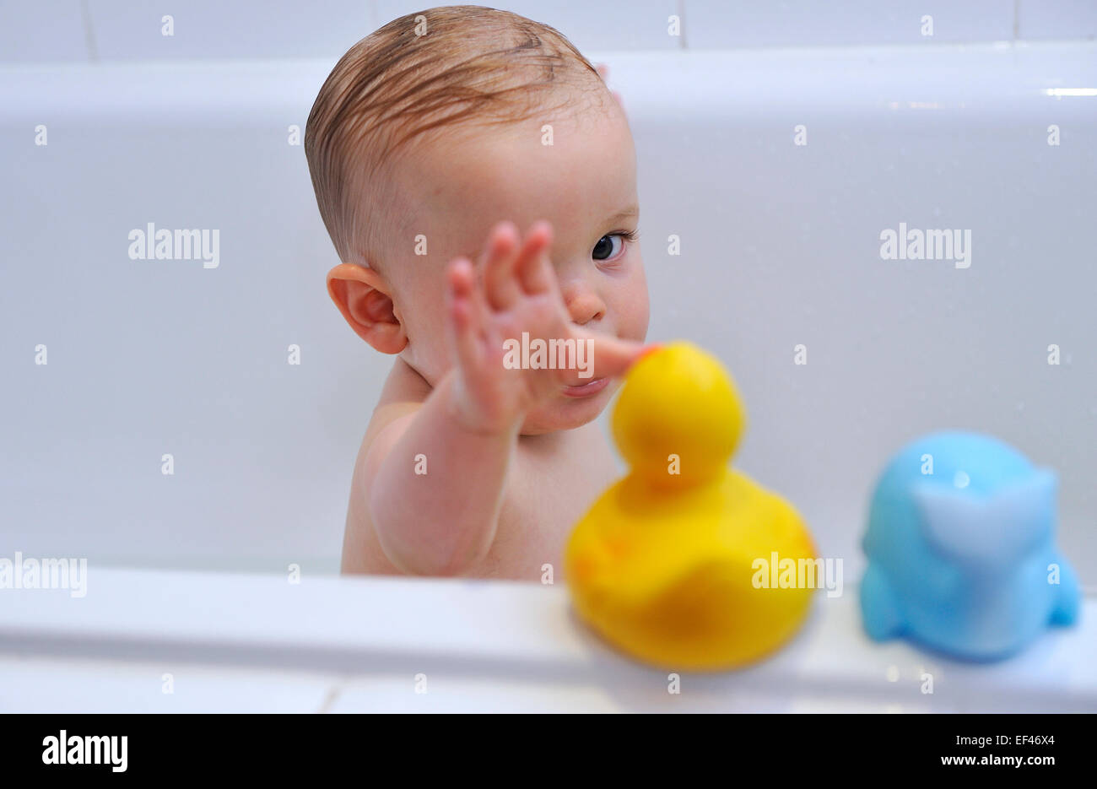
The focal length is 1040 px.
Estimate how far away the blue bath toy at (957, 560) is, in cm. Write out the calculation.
Edges: (970, 433), (970, 662)
True size ~ 9.7 cm
Size in the image = 662 - 433 = 229 px
Depth = focal length * true size / size in the image = 1040 * 9.7 / 229 = 44.1 cm
